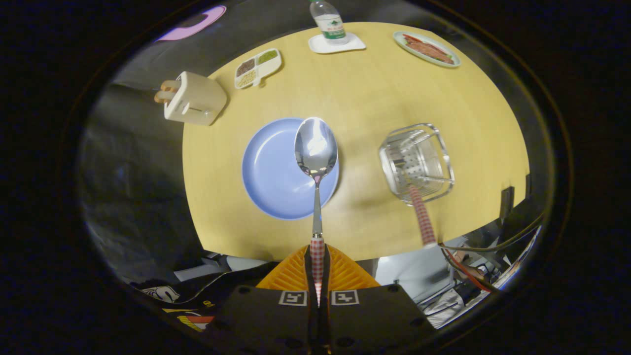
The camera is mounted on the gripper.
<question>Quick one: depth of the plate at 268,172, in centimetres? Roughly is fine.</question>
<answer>32 centimetres.</answer>
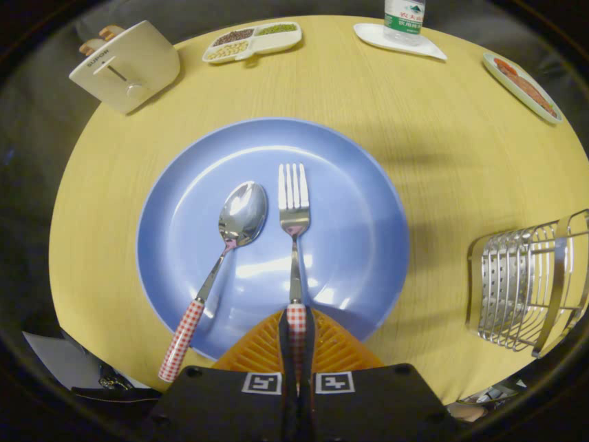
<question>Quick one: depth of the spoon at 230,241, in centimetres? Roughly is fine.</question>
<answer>17 centimetres.</answer>
